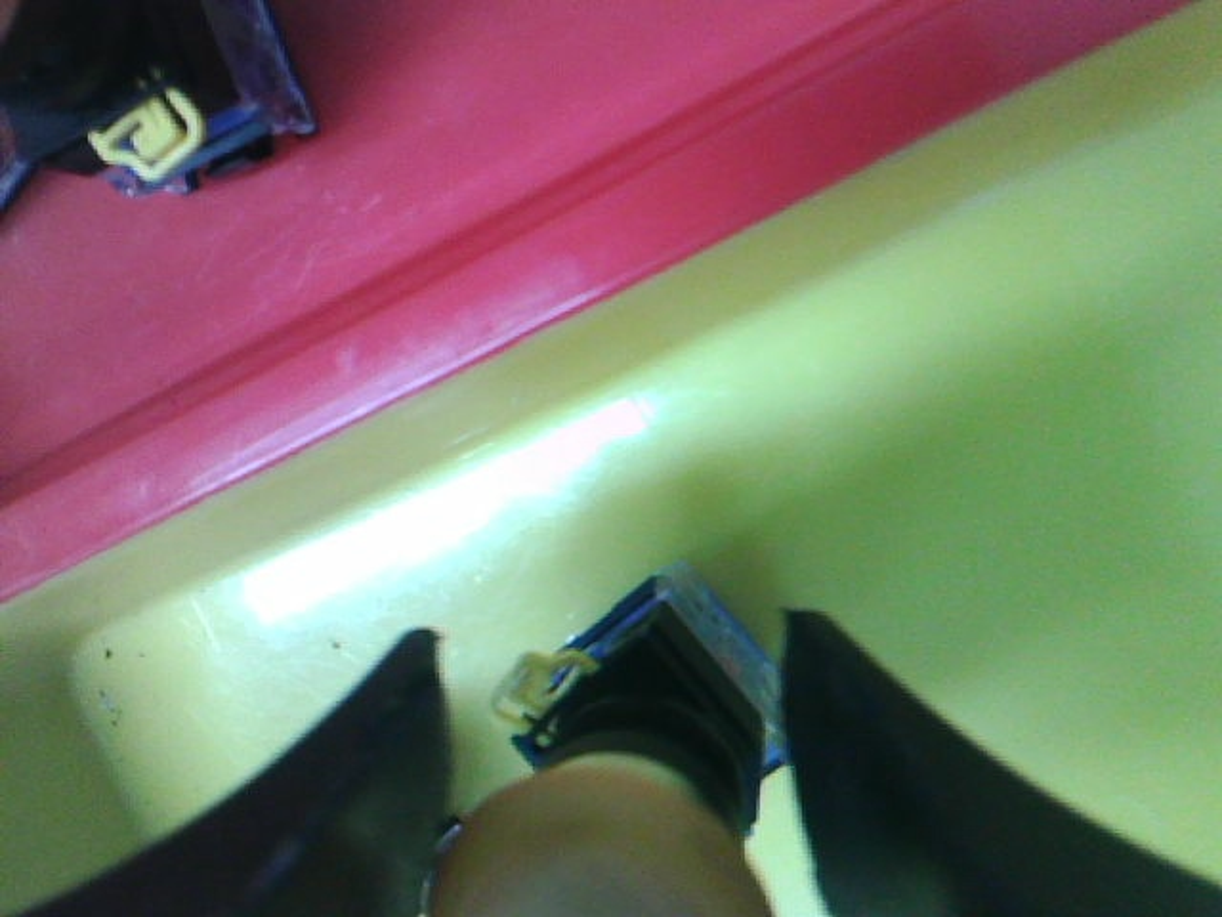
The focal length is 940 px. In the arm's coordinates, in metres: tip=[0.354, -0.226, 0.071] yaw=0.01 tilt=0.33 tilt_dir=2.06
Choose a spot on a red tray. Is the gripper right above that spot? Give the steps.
Red tray: at (520, 157)
Spot straight below the gripper: (628, 694)
Error right in the picture ≈ -0.024 m
Error up in the picture ≈ 0.077 m
Picture right, in the arm's axes = (cos(yaw), sin(yaw)) = (cos(0.01), sin(0.01)) = (1.000, 0.010)
Picture up, in the arm's axes = (-sin(yaw), cos(yaw)) = (-0.010, 1.000)
Move = error right · picture right + error up · picture up = -0.024 · (1.000, 0.010) + 0.077 · (-0.010, 1.000) = (-0.025, 0.077) m
Target = tip + move = (0.354, -0.226) + (-0.025, 0.077) = (0.329, -0.149) m
Length of the move = √((-0.025)² + 0.077²) = 0.081 m
Lined up (within 0.02 m)? 0.081 ≥ 0.02, so no
